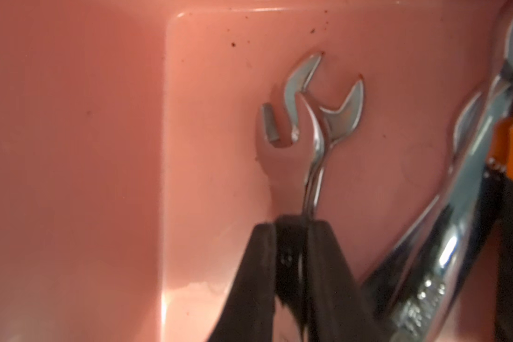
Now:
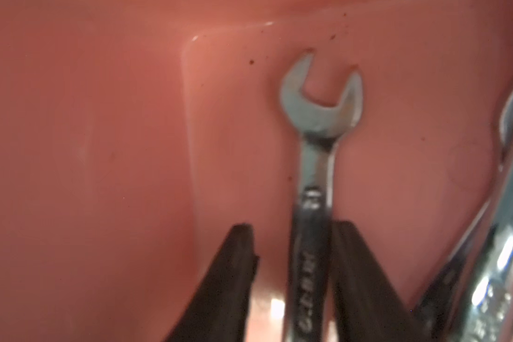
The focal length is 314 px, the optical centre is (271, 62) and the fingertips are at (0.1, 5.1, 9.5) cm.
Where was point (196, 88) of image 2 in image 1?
[176, 63]
